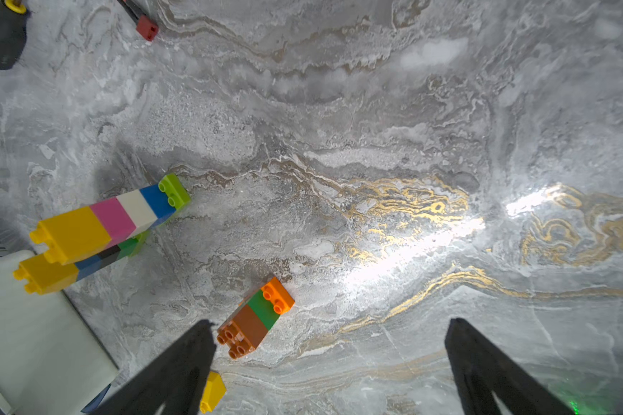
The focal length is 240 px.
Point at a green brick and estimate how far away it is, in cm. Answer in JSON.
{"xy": [262, 306], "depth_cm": 22.7}
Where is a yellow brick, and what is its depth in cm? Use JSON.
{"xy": [75, 236], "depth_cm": 18.3}
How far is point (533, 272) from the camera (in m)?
0.147
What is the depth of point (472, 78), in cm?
12.9
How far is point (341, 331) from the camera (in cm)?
22.7
